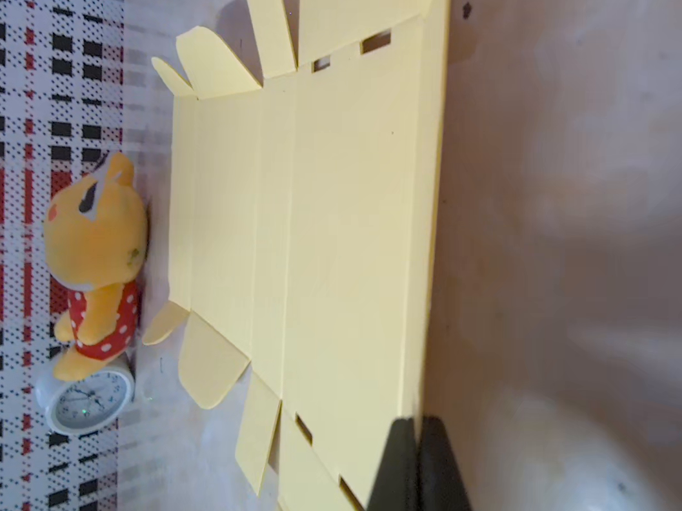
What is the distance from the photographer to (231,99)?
26.2 centimetres

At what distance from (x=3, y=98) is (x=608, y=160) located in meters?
0.746

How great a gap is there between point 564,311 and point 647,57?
5.3 cm

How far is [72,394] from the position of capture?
0.540m

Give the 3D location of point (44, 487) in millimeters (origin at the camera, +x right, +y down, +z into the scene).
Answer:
(-399, 293, 715)

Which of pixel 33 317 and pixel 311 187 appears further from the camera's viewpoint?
pixel 33 317

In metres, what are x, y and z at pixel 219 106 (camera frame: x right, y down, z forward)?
(-0.075, -0.090, 0.282)

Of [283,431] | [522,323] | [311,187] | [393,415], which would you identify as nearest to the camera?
[522,323]

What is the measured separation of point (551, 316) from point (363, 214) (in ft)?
0.205

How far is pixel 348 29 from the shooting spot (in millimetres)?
142

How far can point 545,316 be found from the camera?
0.325 feet

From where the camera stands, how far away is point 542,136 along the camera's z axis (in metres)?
0.094

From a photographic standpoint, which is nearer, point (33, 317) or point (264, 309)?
point (264, 309)

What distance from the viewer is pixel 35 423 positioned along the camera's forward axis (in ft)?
2.284

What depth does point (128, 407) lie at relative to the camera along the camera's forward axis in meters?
0.612

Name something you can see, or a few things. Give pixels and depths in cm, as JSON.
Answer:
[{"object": "white clock", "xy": [86, 401], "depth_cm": 55.5}, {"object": "sheet", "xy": [344, 224], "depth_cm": 14.9}, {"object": "plush toy", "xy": [95, 237], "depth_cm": 43.3}]

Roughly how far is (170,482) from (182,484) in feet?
0.158

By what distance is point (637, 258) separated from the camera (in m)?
0.080
